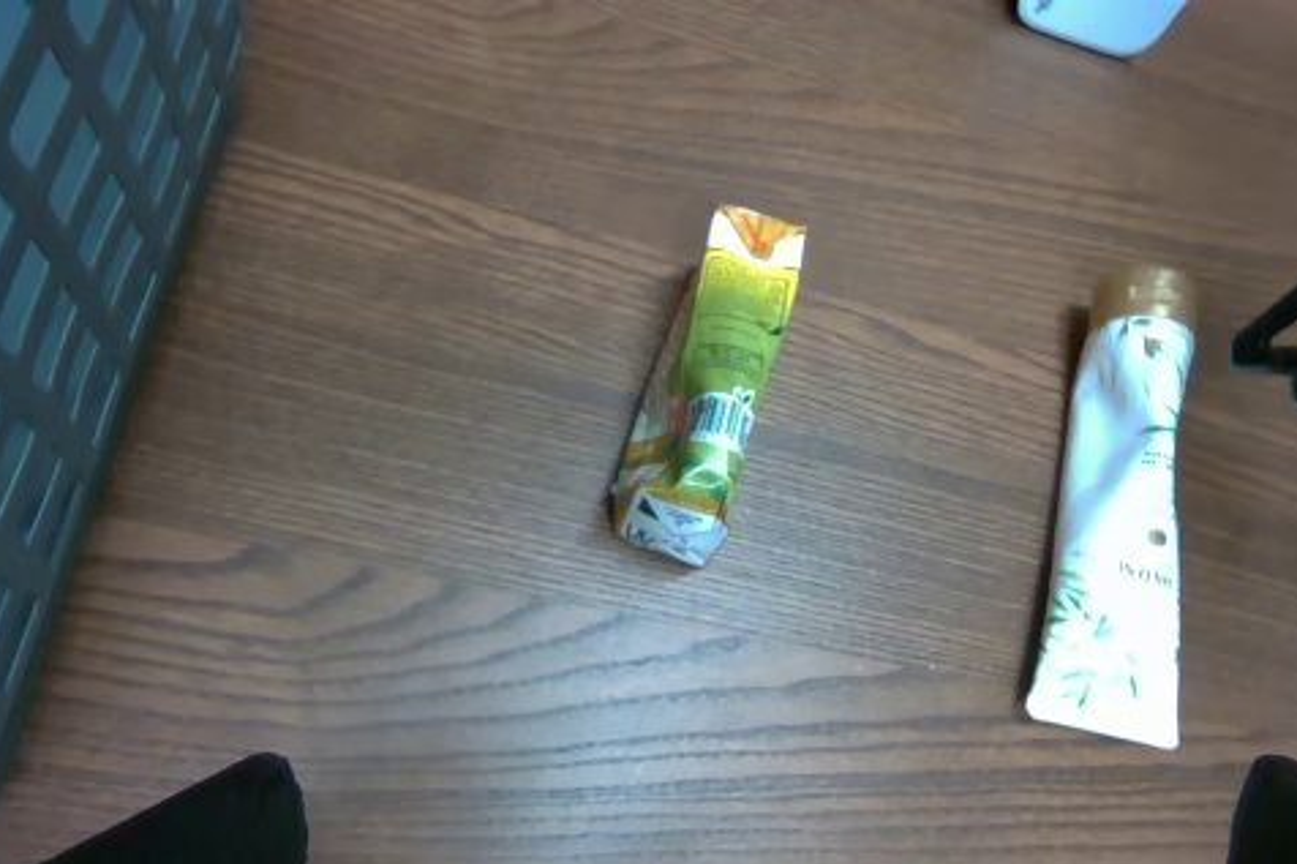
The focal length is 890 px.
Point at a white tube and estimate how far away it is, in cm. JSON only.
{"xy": [1104, 690], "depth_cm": 37.0}
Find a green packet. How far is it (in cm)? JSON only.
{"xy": [679, 472], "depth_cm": 31.2}
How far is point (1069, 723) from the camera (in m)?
0.37
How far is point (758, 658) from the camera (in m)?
0.35
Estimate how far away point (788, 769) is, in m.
0.34
